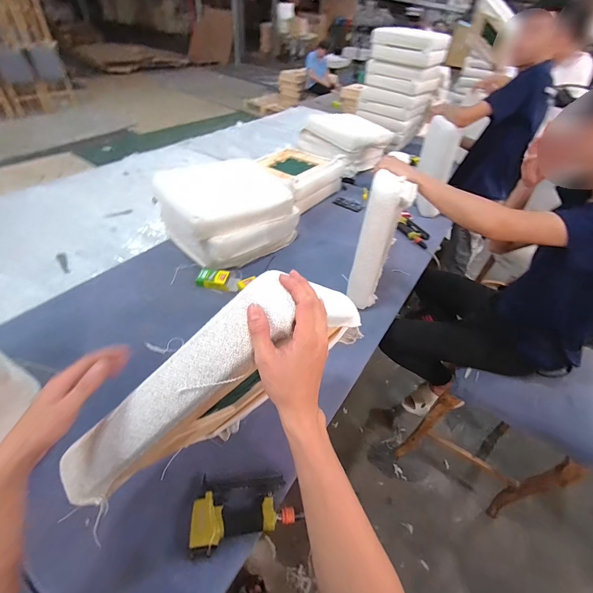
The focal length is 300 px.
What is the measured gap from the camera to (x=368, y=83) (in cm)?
213.2

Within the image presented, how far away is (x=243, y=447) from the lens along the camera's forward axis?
74.5cm

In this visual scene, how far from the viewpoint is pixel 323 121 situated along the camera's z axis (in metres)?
1.846

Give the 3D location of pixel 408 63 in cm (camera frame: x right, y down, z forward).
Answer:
(73.0, -152.2, 196.1)

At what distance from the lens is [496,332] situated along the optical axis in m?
1.045

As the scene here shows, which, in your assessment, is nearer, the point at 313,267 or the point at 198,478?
the point at 198,478

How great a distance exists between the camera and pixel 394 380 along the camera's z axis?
1718 mm

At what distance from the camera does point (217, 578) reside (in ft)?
1.875

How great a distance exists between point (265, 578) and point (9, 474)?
1.171 metres

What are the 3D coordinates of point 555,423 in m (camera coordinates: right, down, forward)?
(0.824, 0.403, 0.955)

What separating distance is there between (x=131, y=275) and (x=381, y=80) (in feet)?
6.910

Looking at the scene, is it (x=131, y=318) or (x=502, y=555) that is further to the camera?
(x=502, y=555)

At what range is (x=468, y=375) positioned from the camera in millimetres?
1018

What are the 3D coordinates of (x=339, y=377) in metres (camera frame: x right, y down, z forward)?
(0.131, 0.245, 0.912)

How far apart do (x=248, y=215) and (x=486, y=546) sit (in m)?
1.722

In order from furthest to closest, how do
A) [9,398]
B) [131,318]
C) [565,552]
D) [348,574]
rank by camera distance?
[565,552] → [131,318] → [9,398] → [348,574]

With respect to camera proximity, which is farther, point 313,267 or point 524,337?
point 313,267

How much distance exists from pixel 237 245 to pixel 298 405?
90.0cm

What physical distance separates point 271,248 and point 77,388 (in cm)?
97.6

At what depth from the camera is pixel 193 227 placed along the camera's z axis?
3.528 ft

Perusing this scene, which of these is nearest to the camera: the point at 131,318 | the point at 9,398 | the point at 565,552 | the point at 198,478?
the point at 9,398

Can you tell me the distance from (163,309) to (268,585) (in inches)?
42.01

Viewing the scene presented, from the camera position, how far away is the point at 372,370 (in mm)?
1714
